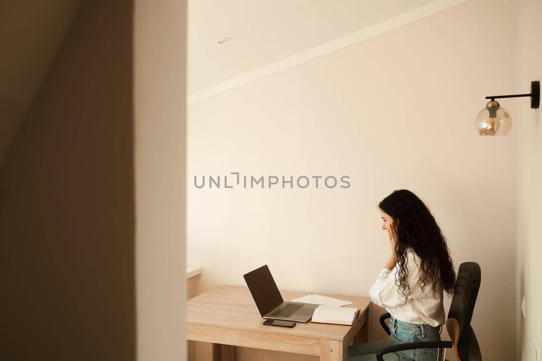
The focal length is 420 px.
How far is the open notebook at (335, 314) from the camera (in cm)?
227.0
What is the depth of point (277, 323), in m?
2.191
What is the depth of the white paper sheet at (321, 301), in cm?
268.0
